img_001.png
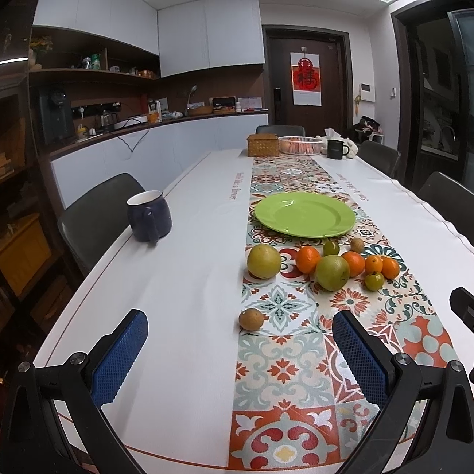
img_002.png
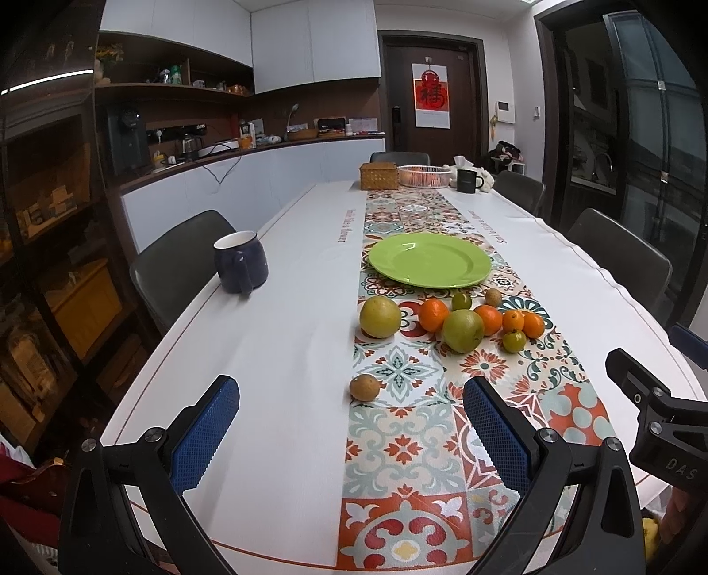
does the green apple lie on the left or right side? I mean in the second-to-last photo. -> Right.
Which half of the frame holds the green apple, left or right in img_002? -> Right.
